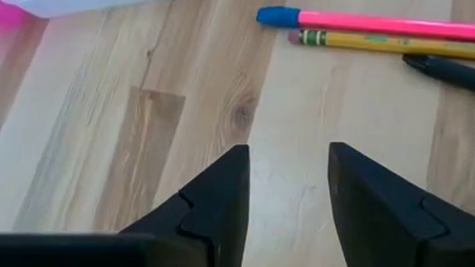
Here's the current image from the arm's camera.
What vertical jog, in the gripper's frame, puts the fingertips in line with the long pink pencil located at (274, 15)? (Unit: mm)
23 mm up.

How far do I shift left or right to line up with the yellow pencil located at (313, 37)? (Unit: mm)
20 mm right.

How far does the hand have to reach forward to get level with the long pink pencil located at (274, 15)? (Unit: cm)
Roughly 12.2 cm.

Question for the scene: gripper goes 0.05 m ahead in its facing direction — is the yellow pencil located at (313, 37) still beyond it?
Yes.

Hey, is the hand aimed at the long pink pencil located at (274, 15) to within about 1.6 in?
Yes.

